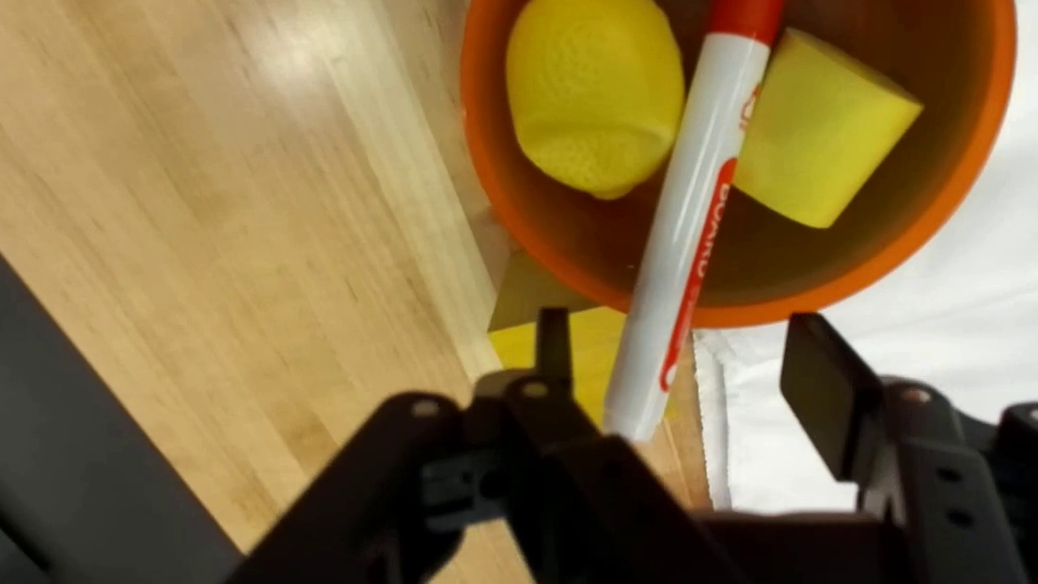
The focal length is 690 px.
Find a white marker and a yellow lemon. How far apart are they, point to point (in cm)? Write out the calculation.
White marker: at (682, 224), depth ≈ 15.7 cm
Yellow lemon: at (595, 81), depth ≈ 15.3 cm
Difference across the image ≈ 3.7 cm
Depth difference = 15.7 - 15.3 = 0.4 cm
Total distance = √(difference across the image² + depth difference²) = √(3.7² + 0.4²) = 3.7 cm
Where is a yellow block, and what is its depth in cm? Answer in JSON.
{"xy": [826, 129], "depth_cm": 15.8}
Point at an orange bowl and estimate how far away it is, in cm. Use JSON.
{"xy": [977, 142], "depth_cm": 15.7}
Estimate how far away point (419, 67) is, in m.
0.225
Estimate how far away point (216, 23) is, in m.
0.225
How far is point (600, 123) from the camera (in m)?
0.157
